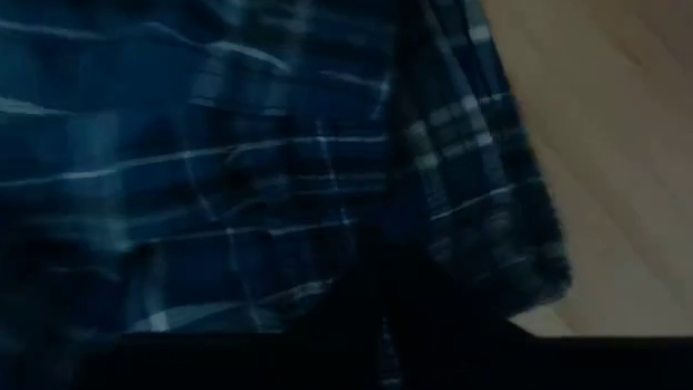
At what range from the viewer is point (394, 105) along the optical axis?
0.393ft

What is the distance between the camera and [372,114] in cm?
12.2

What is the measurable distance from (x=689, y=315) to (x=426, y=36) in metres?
0.114

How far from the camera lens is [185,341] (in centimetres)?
3.5

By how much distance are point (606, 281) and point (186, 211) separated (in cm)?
13.7

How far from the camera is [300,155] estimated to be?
124 mm

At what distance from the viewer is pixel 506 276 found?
0.358 feet

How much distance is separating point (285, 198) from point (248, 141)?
0.023m

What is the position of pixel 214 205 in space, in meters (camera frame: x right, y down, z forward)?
(-0.046, 0.003, 0.125)

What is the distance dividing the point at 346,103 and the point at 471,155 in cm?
4.4

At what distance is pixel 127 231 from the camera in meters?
0.126

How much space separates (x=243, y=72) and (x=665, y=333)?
0.508ft

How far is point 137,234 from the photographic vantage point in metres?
0.126

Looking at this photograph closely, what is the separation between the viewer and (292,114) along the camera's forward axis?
0.124 metres

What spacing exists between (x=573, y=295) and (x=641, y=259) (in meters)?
0.022

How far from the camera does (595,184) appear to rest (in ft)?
0.357

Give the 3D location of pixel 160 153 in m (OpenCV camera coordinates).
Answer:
(-0.064, -0.014, 0.123)

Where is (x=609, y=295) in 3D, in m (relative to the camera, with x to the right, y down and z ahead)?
(0.081, 0.031, 0.109)
